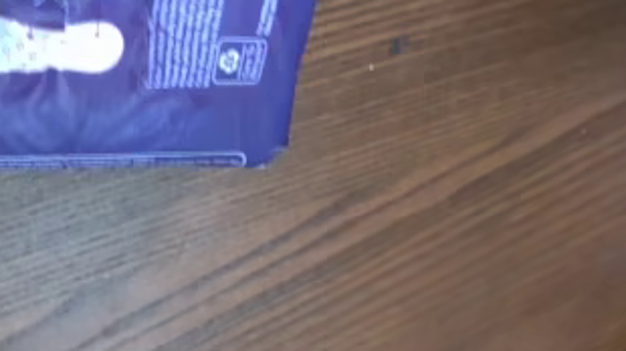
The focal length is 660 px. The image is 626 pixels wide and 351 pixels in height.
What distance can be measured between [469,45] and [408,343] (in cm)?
14.0

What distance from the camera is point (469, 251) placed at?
0.30 metres

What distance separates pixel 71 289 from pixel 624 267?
0.28m

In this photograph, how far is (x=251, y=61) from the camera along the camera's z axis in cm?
13.7

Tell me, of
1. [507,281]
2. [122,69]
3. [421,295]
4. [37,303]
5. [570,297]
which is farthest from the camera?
[570,297]

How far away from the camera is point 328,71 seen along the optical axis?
216mm

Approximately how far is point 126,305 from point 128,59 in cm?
12.3

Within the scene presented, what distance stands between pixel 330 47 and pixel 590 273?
210mm

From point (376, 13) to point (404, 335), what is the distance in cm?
15.4

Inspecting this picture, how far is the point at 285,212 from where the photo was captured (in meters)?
0.24

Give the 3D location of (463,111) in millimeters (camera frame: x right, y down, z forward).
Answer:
(54, -23, 255)

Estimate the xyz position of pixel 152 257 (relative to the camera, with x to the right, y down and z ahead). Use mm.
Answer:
(-54, 28, 217)

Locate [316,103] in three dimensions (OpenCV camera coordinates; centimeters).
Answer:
(0.0, -2.3, 22.0)

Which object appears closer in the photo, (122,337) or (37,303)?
(37,303)

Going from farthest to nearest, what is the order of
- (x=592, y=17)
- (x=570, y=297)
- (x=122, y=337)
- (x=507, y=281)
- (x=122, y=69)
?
(x=570, y=297)
(x=507, y=281)
(x=592, y=17)
(x=122, y=337)
(x=122, y=69)

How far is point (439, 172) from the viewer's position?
0.27 metres

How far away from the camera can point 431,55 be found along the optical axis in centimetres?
23.4

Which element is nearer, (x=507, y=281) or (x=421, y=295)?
(x=421, y=295)

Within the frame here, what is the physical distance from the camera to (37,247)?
19.3 centimetres

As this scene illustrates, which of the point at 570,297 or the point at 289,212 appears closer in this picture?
the point at 289,212

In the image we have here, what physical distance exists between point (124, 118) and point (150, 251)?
9.6 cm

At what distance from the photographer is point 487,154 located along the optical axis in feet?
0.90

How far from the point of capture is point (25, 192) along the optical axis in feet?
0.60
